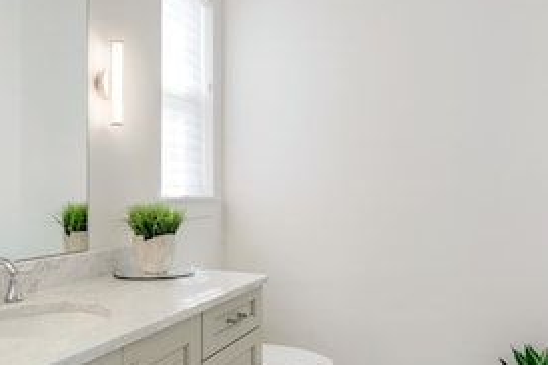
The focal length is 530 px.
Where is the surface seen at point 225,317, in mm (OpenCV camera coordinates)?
(-184, 471, 1821)

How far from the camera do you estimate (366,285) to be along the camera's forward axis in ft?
9.44

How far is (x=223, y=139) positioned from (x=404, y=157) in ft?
3.22

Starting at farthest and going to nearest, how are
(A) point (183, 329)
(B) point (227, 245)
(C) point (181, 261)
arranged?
(B) point (227, 245) > (C) point (181, 261) > (A) point (183, 329)

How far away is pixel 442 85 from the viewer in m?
2.79

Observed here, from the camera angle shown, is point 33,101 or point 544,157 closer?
point 33,101

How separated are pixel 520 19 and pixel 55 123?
212 centimetres

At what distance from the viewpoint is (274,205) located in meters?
3.03

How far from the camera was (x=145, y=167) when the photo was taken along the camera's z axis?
2347mm

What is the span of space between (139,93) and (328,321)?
157 centimetres

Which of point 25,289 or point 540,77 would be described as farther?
point 540,77

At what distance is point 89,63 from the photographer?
199 cm

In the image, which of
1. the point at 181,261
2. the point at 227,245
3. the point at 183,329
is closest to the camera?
the point at 183,329

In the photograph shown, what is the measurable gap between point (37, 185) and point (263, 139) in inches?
61.4

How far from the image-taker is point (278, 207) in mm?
3021

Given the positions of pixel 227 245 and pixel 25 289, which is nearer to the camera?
pixel 25 289

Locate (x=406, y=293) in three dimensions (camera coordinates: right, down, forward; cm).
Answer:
(61, 56, 282)

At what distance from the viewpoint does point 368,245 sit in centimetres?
288

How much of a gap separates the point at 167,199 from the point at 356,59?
1.23 metres

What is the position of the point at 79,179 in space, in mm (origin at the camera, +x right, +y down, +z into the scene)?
(-757, -11, 1907)

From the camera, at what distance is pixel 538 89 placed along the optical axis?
2662 millimetres

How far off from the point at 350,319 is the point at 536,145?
46.6 inches

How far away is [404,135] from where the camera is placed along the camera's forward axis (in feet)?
9.28
